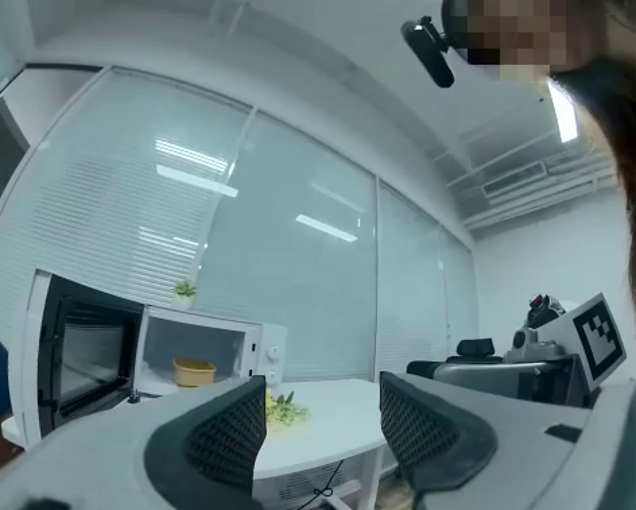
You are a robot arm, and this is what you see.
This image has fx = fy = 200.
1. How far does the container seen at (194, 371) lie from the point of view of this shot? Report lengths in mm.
~421 millimetres
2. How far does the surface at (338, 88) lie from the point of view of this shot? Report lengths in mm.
~1809 millimetres
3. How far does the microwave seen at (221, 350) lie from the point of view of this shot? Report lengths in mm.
~711 millimetres
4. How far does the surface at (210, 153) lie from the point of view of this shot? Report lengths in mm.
~958 millimetres
